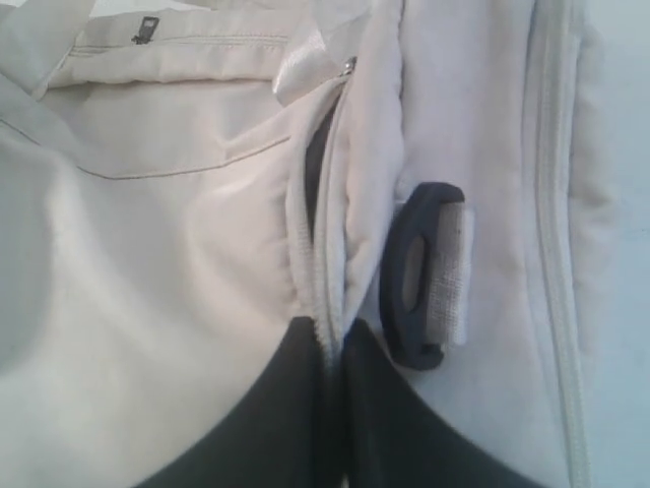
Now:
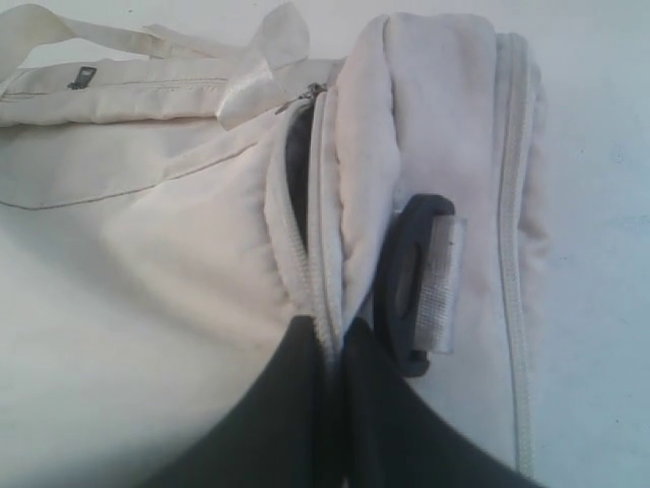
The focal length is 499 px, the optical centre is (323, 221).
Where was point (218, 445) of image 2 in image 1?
on the gripper
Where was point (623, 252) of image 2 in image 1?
out of view
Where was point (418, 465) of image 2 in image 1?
on the gripper
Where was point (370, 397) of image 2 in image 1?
on the gripper
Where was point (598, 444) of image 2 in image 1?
out of view
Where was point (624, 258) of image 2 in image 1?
out of view
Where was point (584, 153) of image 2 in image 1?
out of view
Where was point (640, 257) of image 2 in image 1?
out of view
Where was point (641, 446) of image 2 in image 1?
out of view
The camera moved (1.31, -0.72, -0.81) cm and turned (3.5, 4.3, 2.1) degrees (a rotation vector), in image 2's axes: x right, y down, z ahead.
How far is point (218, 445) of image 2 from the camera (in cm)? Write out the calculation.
In image 1: it moves with the camera, so can't triangulate
Depth by eye ≈ 7.0 cm
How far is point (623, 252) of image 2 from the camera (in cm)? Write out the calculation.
In image 1: out of view, so can't triangulate
Depth by eye ≈ 33.2 cm
